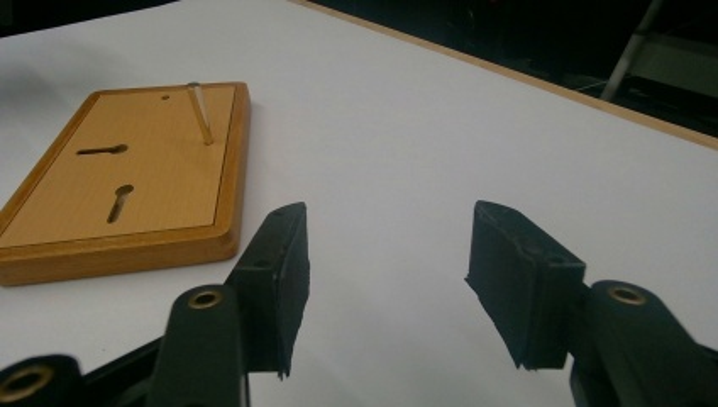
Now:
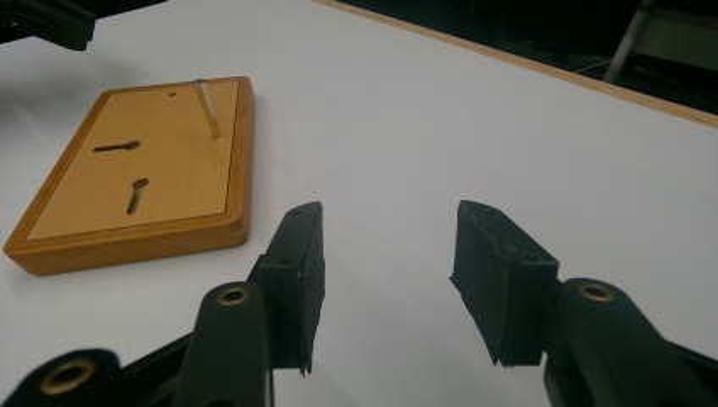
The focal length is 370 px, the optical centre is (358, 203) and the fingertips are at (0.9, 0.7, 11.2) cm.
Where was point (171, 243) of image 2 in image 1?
[154, 255]
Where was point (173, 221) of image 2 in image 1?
[157, 232]
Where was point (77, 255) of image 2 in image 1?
[49, 266]
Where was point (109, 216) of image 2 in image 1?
[88, 224]
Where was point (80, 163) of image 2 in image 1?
[61, 167]
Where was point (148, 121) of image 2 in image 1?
[137, 124]
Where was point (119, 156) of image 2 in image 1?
[104, 161]
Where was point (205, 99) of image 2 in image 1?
[199, 104]
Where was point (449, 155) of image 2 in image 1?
[452, 163]
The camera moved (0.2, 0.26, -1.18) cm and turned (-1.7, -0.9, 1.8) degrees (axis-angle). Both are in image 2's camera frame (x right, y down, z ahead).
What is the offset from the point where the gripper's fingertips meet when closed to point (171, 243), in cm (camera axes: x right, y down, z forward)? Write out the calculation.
Match in image 1: (154, 255)
Lens distortion: small
With the camera's turn undone = (154, 255) rotated by (1.7, 0.9, -1.8) degrees = (164, 250)
Disparity in x = 164 - 171 = -7 px, too small to triangulate
Depth: about 19.9 cm
Right of the camera = (x - centre x) * depth / focal length = (171 - 358) * 19.9 / 370 = -10.1 cm
Down from the camera = (y - centre y) * depth / focal length = (243 - 203) * 19.9 / 370 = 2.2 cm
Offset = (right, down, depth) - fingertips = (-10.1, 2.2, 19.9) - (0.9, 0.7, 11.2) = (-11.0, 1.5, 8.7) cm
Between the fingers? no
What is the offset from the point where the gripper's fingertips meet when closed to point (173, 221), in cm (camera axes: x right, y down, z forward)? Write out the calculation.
Match in image 1: (157, 232)
Lens distortion: small
With the camera's turn undone = (157, 232) rotated by (1.7, 0.9, -1.8) degrees = (166, 227)
Disparity in x = 166 - 173 = -7 px, too small to triangulate
Depth: about 19.9 cm
Right of the camera = (x - centre x) * depth / focal length = (173 - 358) * 19.9 / 370 = -9.9 cm
Down from the camera = (y - centre y) * depth / focal length = (221 - 203) * 19.9 / 370 = 1.0 cm
Offset = (right, down, depth) - fingertips = (-9.9, 1.0, 19.9) - (0.9, 0.7, 11.2) = (-10.8, 0.3, 8.7) cm
Between the fingers? no
